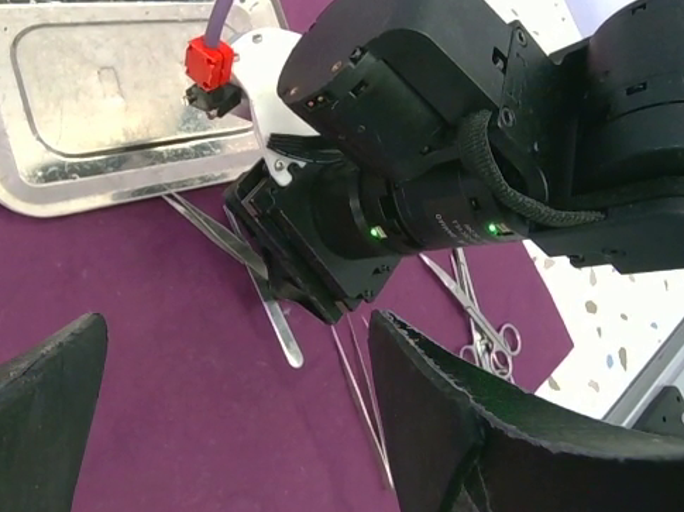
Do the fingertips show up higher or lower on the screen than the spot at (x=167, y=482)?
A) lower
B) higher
B) higher
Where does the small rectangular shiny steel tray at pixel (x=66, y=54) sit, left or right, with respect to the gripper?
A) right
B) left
B) left
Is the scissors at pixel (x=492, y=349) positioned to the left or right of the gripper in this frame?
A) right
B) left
A) right
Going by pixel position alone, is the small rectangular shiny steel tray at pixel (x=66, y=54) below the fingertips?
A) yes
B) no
B) no
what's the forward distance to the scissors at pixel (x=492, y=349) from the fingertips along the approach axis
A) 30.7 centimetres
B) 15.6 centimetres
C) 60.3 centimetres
B) 15.6 centimetres
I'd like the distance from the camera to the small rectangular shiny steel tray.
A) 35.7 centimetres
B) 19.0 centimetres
A) 35.7 centimetres
